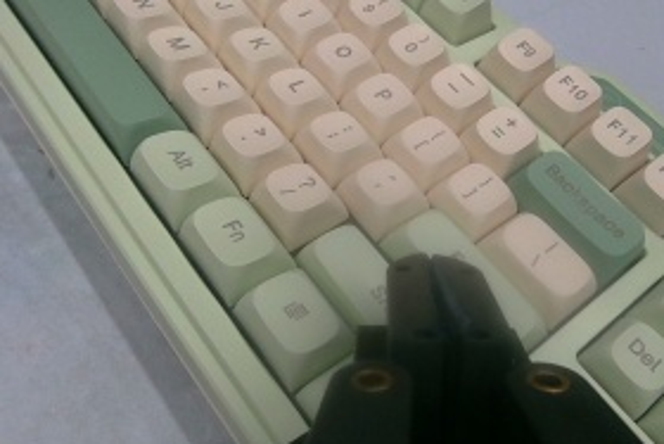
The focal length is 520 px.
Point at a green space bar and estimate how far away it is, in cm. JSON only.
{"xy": [122, 100], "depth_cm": 12.6}
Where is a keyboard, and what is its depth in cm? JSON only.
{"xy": [292, 141], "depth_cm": 13.3}
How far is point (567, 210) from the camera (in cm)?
12.8
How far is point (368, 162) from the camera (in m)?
0.130
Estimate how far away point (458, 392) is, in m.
0.076
